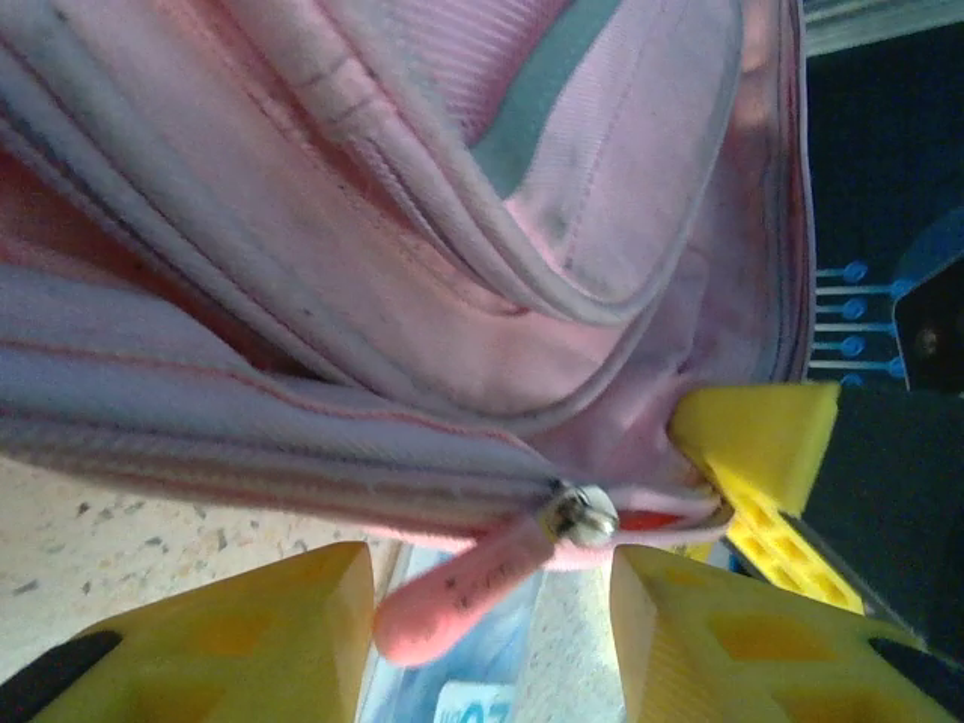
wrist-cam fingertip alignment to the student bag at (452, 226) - 1 cm to the left, 5 cm up
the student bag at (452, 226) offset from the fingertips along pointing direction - 2 cm
